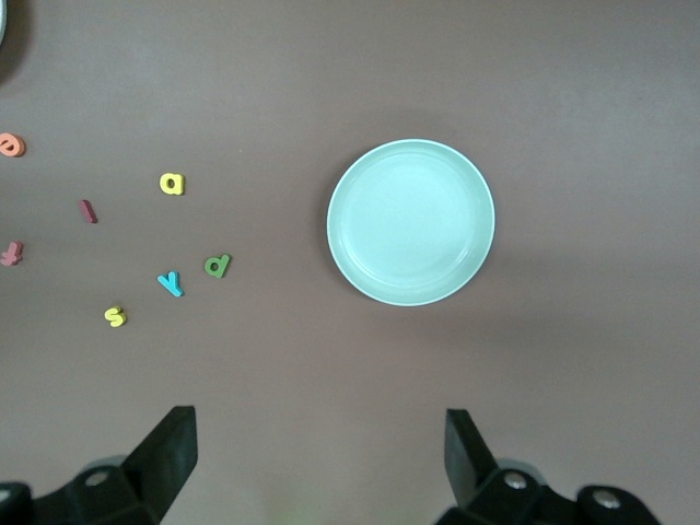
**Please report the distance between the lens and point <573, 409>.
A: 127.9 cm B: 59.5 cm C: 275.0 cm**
B

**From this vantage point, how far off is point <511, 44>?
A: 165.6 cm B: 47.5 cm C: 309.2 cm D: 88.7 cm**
B

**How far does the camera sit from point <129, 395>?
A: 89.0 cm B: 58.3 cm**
B

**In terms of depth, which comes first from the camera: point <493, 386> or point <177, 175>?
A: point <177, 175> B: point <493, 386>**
A

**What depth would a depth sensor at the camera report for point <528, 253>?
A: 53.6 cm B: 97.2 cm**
A

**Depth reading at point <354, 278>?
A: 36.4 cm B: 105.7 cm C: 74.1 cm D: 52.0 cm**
D

